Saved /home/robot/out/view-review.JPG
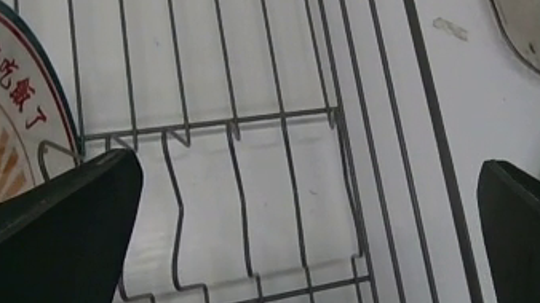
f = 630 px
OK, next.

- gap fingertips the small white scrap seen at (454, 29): 36.0 centimetres
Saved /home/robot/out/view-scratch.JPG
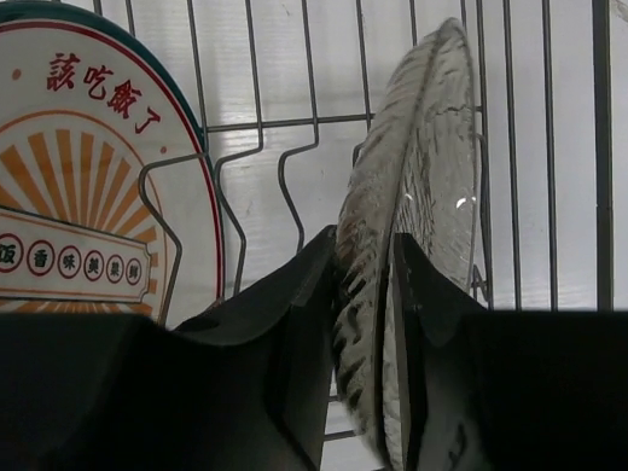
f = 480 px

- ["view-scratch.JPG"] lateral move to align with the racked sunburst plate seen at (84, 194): left 11.5 centimetres
